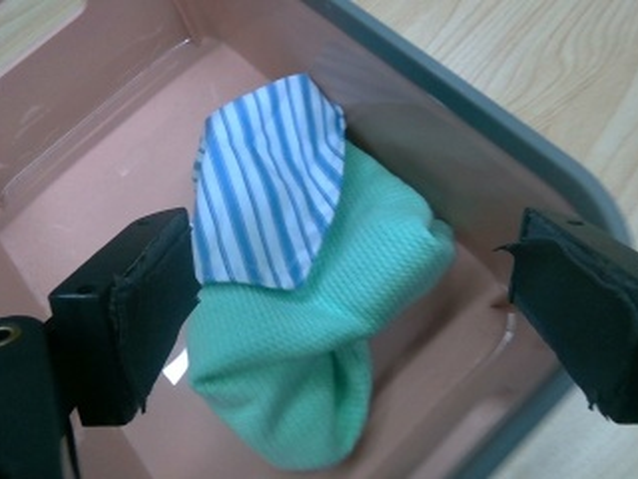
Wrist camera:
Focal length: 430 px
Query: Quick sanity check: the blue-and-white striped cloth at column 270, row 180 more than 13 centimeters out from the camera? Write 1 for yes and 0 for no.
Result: 1
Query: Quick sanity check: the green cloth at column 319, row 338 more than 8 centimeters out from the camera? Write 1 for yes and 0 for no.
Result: 1
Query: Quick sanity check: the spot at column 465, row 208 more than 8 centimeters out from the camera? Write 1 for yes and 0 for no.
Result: 1
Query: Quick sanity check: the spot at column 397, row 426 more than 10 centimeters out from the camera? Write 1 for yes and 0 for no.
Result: 1
